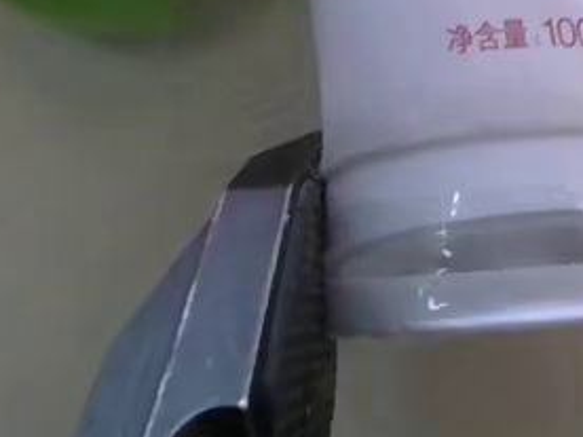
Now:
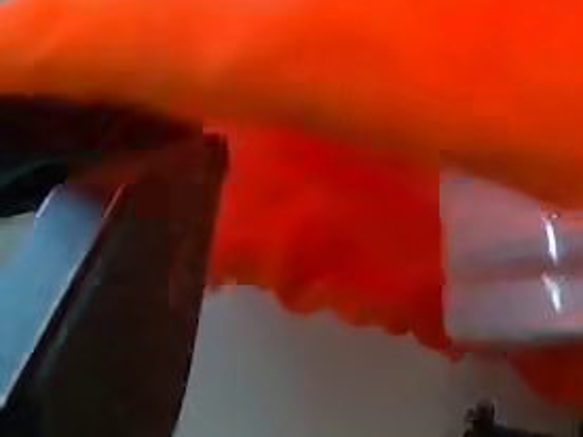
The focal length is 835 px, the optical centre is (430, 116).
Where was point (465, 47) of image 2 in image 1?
out of view
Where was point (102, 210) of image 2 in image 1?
on the gripper
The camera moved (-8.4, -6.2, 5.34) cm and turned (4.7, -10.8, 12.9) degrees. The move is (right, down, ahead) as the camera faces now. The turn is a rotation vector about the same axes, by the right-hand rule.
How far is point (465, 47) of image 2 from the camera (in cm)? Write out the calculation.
Same point in image 1: out of view, so can't triangulate
Estimated depth ≈ 6.2 cm
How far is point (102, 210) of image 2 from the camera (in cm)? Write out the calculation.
Same point in image 1: it moves with the camera, so can't triangulate
Estimated depth ≈ 6.9 cm
